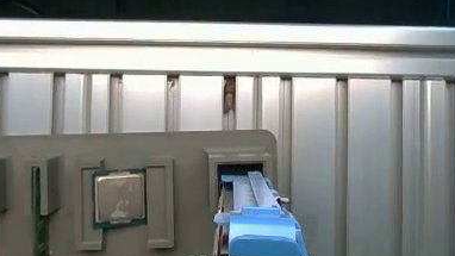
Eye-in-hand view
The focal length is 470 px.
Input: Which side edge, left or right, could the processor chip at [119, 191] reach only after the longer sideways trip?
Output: Right
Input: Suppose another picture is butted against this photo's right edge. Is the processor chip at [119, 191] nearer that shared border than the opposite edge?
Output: No
